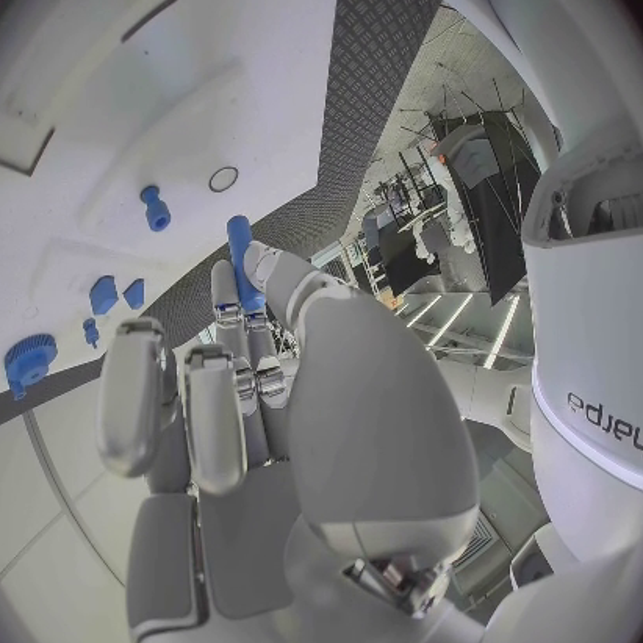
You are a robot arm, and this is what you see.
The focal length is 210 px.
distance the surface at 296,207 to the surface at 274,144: 131 mm.
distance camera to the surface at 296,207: 261 mm.
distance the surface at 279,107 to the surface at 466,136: 1853 mm.
